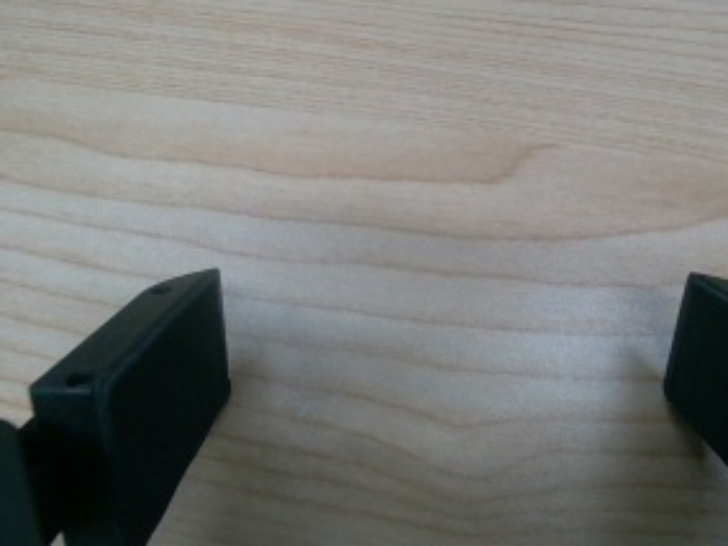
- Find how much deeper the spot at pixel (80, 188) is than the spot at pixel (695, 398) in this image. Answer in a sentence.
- In this image, the spot at pixel (80, 188) is behind the spot at pixel (695, 398) by roughly 2.9 inches.
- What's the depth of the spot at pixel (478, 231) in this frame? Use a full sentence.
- The camera's distance to the spot at pixel (478, 231) comes out to 5.9 inches.
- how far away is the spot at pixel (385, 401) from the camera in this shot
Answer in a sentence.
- The camera sees the spot at pixel (385, 401) at a depth of 5.3 inches.
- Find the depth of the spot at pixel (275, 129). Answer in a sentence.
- The camera sees the spot at pixel (275, 129) at a depth of 6.7 inches.
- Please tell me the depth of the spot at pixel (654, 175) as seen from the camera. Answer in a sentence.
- In camera coordinates, the spot at pixel (654, 175) has a depth of 6.1 inches.
